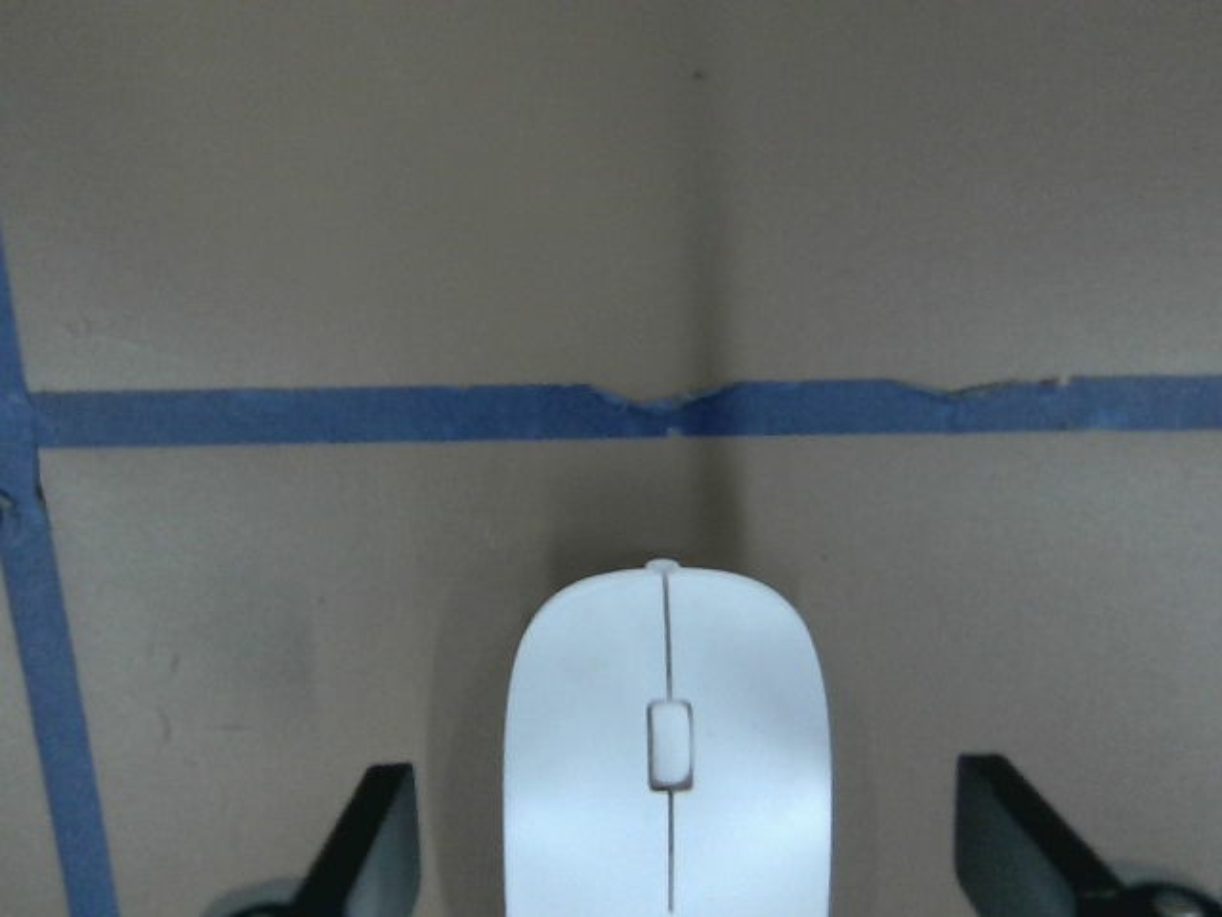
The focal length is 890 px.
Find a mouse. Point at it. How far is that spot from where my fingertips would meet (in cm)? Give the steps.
Where the fingertips would meet: at (680, 778), depth ≈ 16.0 cm
Mouse: at (669, 763), depth ≈ 14.8 cm
Ahead = object depth - fingertip depth = 14.8 - 16.0 = -1.2 cm
Right of the fingertips ≈ -0.3 cm
Down from the fingertips ≈ -0.7 cm
Distance = sqrt(ahead^2 + right^2 + down^2) = sqrt((-1.2)^2 + (-0.3)^2 + (-0.7)^2) = 1.4 cm
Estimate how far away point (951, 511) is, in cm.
16.3
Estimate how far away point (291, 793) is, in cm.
17.3
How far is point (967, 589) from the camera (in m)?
0.17
